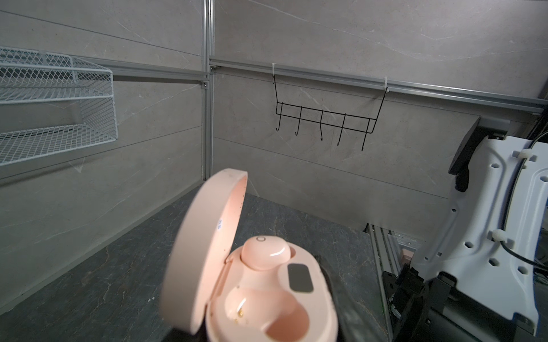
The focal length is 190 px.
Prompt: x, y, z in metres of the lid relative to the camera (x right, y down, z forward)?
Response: -0.021, 0.022, 0.057

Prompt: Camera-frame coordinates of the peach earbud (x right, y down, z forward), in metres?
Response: -0.004, 0.035, 0.081

